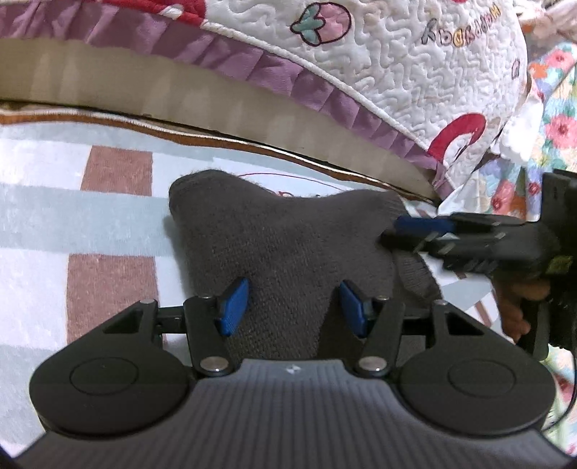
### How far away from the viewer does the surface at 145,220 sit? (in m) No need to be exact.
0.20 metres.

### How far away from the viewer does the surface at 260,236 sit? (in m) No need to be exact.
0.16 metres.

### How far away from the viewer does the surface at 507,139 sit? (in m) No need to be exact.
0.54 metres.

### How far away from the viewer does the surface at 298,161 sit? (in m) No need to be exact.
0.41 metres.

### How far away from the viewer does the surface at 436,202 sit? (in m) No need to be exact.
0.71 metres.

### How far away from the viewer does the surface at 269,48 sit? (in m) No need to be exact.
0.27 metres.

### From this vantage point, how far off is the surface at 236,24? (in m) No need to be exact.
0.23 metres.

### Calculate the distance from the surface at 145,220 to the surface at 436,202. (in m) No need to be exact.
0.75 metres.

